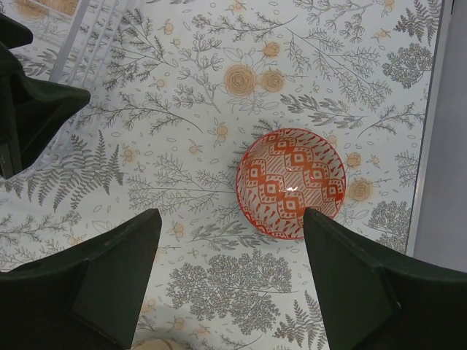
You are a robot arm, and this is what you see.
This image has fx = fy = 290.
**In the direction the fingers point, how far is the orange patterned bowl located at (290, 171) ahead of the jaws?
Options: 288mm | 149mm**
149mm

**what sideways move puts the gripper in line with the orange patterned bowl located at (290, 171)?
Options: right by 70mm | left by 70mm**
right by 70mm

